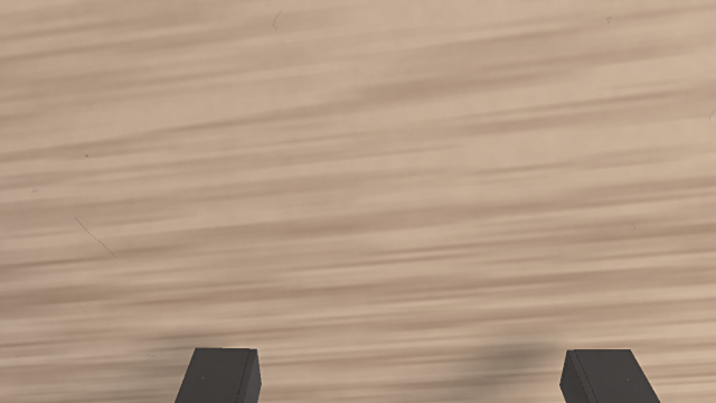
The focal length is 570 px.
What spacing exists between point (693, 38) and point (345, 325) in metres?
0.11

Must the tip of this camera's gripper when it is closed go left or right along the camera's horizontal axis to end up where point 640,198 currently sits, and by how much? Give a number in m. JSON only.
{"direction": "right", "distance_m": 0.055}

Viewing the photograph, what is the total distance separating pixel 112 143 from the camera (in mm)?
137

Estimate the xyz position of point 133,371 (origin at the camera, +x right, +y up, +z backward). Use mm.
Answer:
(-68, -52, -175)

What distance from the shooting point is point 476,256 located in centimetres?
14.8

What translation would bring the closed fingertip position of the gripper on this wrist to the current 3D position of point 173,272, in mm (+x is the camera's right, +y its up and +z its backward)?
(-63, 22, -11)

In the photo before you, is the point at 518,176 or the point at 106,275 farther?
the point at 106,275

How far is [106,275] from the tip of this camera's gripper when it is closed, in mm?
85

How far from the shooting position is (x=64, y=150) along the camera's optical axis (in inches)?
5.43

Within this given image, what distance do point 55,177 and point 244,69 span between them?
2.25 inches

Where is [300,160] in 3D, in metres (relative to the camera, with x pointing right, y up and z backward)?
(-0.014, 0.010, -0.136)

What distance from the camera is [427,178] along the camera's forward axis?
137 millimetres

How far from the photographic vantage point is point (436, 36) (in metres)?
0.12

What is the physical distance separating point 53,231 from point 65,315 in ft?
0.10

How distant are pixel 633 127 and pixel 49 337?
0.17 meters

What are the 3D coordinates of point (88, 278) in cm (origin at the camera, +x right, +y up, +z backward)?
(-7.4, -2.1, -15.7)

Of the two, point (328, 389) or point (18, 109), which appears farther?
point (328, 389)

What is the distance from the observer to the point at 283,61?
0.12 m

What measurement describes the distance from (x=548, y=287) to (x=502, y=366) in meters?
0.03

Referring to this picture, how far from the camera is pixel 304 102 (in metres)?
0.13

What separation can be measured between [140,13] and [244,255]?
6.4 cm

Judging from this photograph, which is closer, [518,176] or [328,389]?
[518,176]

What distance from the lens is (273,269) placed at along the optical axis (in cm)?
15.3

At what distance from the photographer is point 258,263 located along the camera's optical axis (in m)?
0.15
